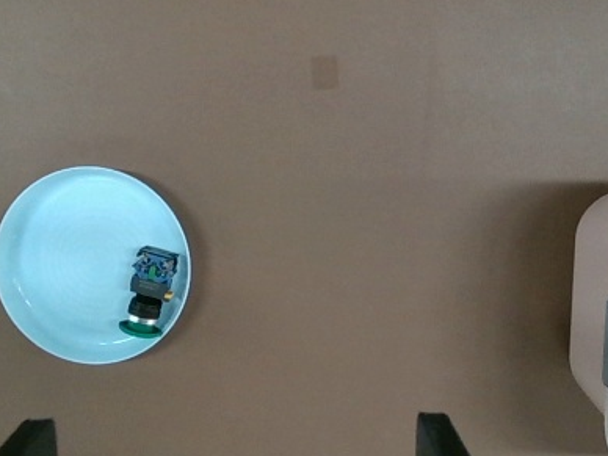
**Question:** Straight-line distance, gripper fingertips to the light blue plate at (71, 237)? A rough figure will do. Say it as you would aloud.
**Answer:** Forty-five centimetres.

